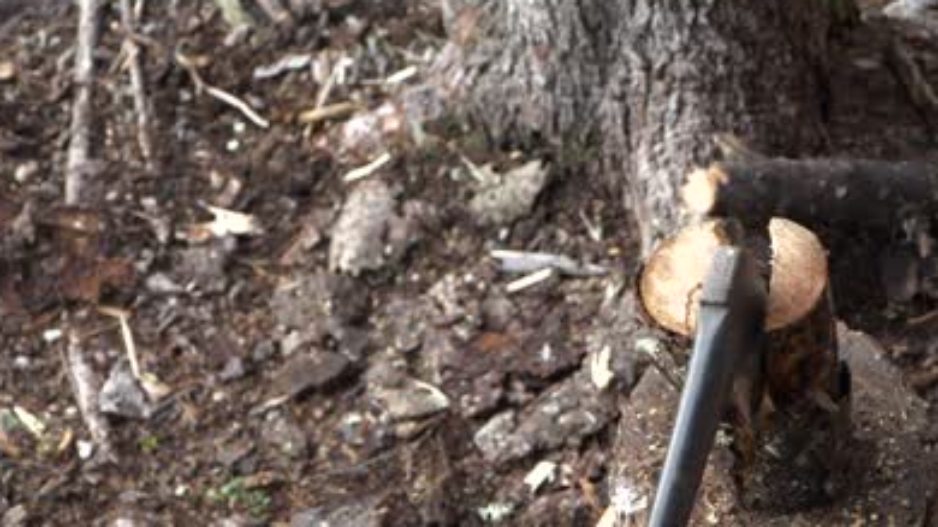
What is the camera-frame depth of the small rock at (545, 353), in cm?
351.4
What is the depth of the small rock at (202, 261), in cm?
382.6
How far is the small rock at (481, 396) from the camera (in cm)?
347.3
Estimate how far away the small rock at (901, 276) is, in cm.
343.8
